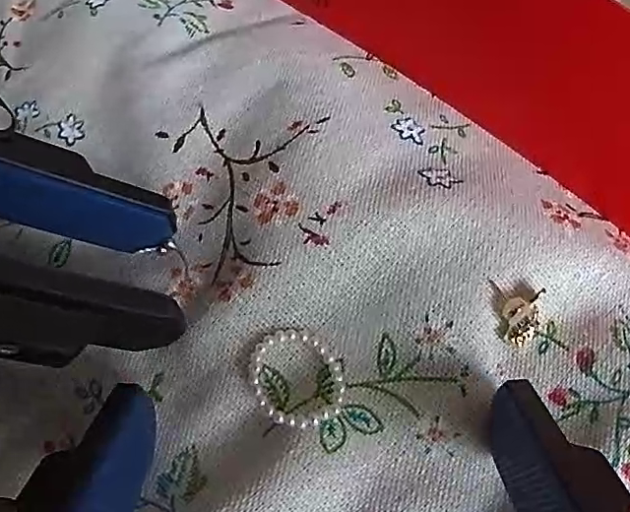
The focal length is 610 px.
Q: The spot at (x=520, y=27) is further than the spot at (x=124, y=414) by how much in mm?
A: The spot at (x=520, y=27) is farther by 24 mm.
Q: Which has the larger depth value, the spot at (x=125, y=123) or the spot at (x=78, y=501)?
A: The spot at (x=125, y=123) sits farther back.
Q: Need depth of the spot at (x=102, y=435) from the camera. (Unit: mm)
A: Estimated at 94 mm.
Q: depth from camera for the spot at (x=502, y=282)
(Unit: mm)
A: Somewhere near 129 mm.
Q: I'm wondering how far the spot at (x=102, y=435) is from the spot at (x=95, y=327). (Unit: mm)
A: Somewhere around 25 mm.
